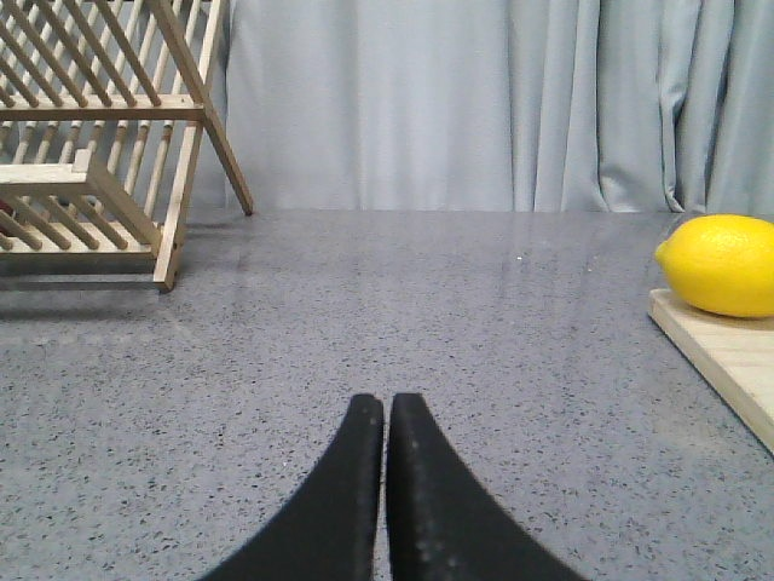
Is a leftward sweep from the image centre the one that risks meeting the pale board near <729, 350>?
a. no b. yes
a. no
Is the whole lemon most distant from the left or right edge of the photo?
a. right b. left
b. left
